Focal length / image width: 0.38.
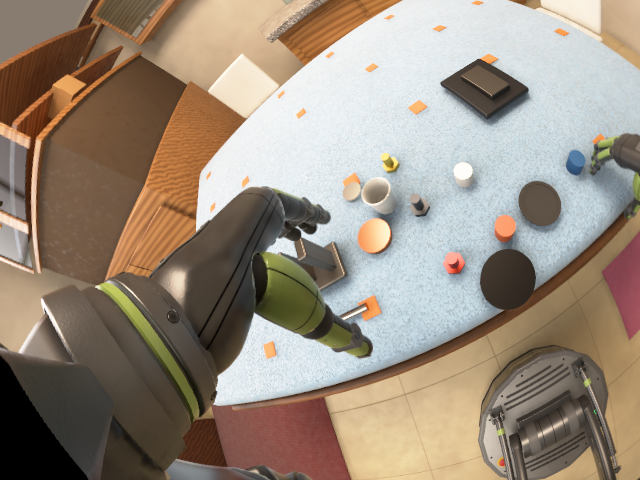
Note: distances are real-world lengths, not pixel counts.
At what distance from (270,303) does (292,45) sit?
5.658ft

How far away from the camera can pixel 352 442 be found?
3.225 ft

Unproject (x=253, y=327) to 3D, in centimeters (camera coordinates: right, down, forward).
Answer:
(-16.9, 22.2, 58.0)

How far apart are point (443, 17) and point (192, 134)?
1.645m

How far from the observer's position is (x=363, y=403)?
3.420 feet

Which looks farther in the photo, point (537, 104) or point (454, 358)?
point (454, 358)

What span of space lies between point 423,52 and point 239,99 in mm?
1546

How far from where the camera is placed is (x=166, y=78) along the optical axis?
1586 mm

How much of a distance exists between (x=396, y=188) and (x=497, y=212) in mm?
200

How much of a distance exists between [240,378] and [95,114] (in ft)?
5.006

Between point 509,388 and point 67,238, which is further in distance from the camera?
point 67,238

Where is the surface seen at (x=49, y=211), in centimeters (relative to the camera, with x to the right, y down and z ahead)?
(-159.4, -16.8, 79.7)

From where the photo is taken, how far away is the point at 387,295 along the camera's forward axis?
0.406 metres

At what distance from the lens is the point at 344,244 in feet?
1.618

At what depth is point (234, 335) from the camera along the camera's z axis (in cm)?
7.6

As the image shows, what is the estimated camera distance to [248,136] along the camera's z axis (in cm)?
95.3

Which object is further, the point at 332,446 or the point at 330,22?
the point at 330,22

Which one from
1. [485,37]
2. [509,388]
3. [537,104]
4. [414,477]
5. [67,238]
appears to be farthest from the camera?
[67,238]

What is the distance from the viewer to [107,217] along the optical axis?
1.039 metres

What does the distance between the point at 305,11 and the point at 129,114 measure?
4.100ft

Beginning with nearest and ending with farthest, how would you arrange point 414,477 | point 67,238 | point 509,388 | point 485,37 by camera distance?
point 485,37, point 509,388, point 414,477, point 67,238

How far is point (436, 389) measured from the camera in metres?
0.870

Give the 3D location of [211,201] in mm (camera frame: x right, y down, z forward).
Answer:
(-461, -164, 965)
